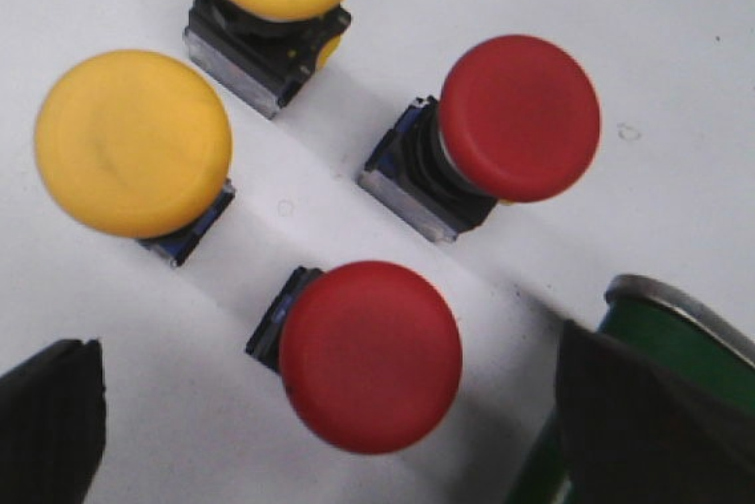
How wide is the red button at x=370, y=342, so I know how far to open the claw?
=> approx. 3.7 cm
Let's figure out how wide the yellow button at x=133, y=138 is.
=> approx. 3.7 cm
